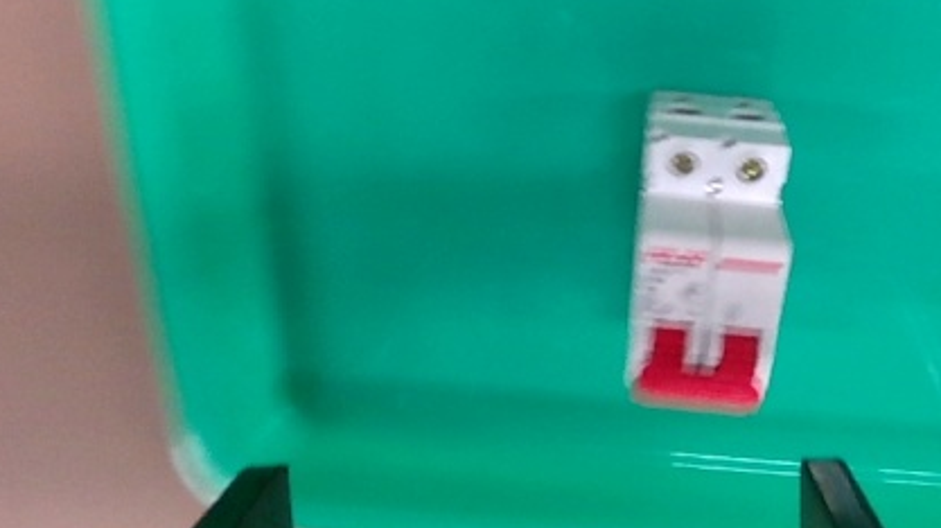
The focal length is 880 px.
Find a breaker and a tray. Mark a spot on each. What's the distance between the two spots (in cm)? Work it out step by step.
Breaker: pixel (711, 251), depth ≈ 21.4 cm
Tray: pixel (328, 66), depth ≈ 26.9 cm
Gap in the image plane ≈ 12.3 cm
Depth gap = 26.9 - 21.4 = 5.5 cm
Total distance = √(gap in the image plane² + depth gap²) = √(12.3² + 5.5²) = 13.5 cm
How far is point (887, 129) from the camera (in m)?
0.265
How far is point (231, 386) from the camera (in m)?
0.295
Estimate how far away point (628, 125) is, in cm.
27.1
